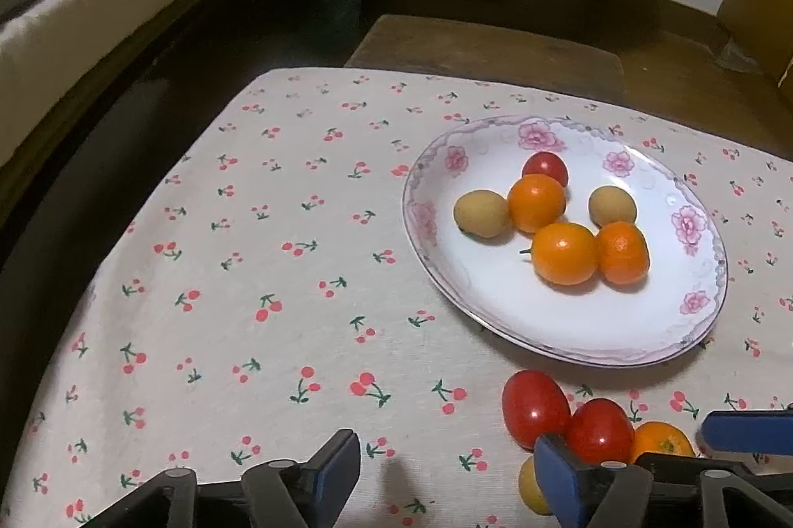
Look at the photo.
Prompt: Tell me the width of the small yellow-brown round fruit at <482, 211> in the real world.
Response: Approx. 29 millimeters.

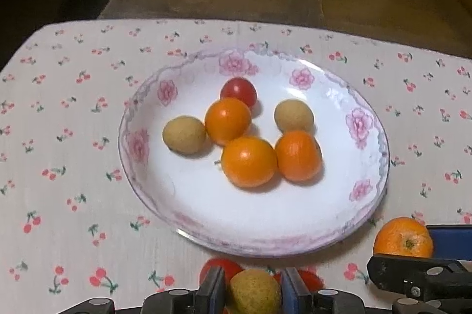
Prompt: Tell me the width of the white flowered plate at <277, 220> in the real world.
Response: Approx. 179 millimeters.

